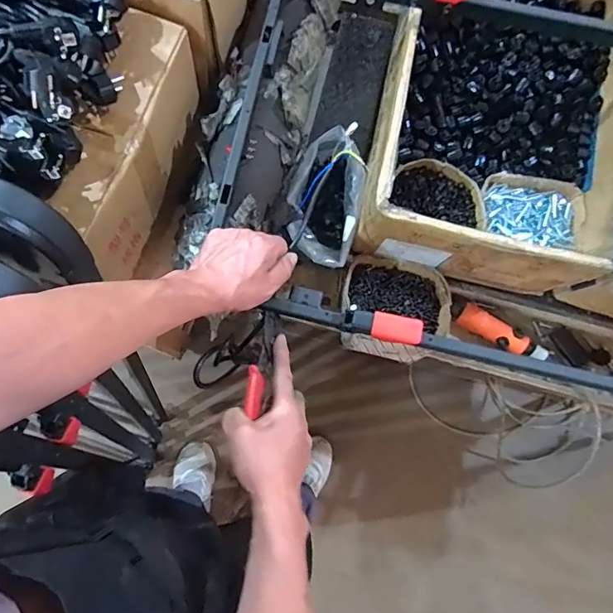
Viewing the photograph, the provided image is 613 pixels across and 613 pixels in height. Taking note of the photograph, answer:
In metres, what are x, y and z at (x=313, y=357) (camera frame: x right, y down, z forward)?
(0.017, 0.154, 1.439)

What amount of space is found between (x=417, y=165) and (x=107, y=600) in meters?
0.70

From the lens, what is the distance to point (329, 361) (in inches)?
56.91

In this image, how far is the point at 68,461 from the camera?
585 mm

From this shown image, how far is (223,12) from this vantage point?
24.03 inches

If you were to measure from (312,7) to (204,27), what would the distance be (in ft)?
0.59

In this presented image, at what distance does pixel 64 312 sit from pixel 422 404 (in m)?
1.25

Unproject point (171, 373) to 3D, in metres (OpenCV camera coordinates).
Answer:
(-0.410, 0.200, 1.379)

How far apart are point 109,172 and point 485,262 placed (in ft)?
1.77

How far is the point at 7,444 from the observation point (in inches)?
18.92

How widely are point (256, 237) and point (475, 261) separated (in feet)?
1.20

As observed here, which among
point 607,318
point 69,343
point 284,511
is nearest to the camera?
point 69,343

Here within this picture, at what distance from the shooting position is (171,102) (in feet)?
1.98

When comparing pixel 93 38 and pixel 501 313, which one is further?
pixel 501 313

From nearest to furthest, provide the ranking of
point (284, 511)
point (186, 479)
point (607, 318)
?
1. point (284, 511)
2. point (607, 318)
3. point (186, 479)

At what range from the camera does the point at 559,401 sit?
1509mm

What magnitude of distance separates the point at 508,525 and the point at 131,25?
179.7cm

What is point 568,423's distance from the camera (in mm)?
1501

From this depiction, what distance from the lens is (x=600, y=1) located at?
2.763 ft

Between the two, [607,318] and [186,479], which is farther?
[186,479]

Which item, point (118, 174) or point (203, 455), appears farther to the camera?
point (203, 455)

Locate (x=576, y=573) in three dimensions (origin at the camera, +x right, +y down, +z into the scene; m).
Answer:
(0.792, 0.791, 1.506)

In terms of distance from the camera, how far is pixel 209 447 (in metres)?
1.36
